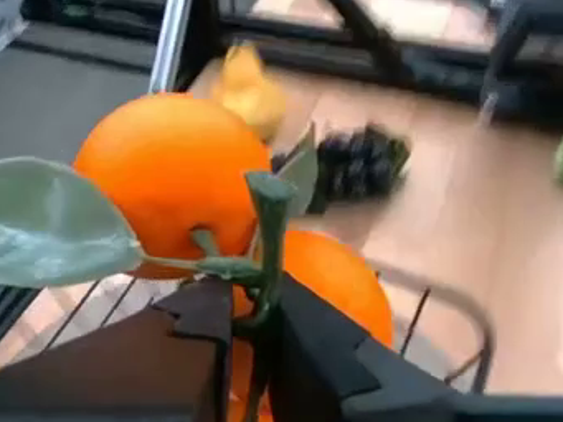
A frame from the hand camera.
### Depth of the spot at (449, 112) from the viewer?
0.557 m, roughly.

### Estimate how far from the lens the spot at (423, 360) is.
The spot at (423, 360) sits about 0.390 m away.

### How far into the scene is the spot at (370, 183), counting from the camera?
Roughly 0.465 m.

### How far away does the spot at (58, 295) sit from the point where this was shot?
Around 0.416 m.

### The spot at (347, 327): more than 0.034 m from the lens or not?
yes

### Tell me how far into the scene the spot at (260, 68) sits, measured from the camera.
Roughly 0.498 m.

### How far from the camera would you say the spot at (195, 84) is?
0.599 m.

